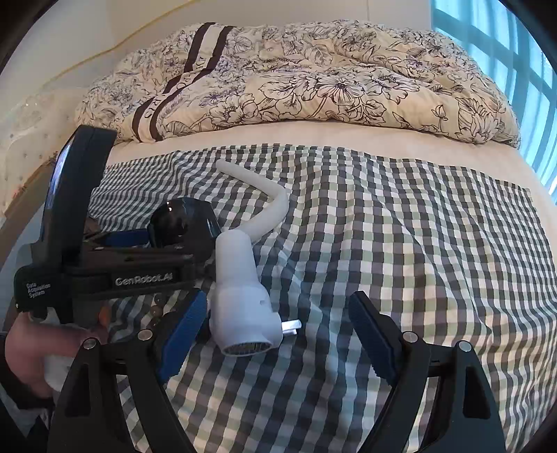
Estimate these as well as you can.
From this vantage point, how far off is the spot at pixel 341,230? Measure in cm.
Roughly 19.0 cm.

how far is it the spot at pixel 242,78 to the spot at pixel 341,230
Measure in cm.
Close to 51.0 cm.

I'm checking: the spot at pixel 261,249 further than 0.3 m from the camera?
no

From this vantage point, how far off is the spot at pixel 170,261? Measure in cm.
Its depth is about 12.2 cm.

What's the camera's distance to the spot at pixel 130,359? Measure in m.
0.054 m, roughly.

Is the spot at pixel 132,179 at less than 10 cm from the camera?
no

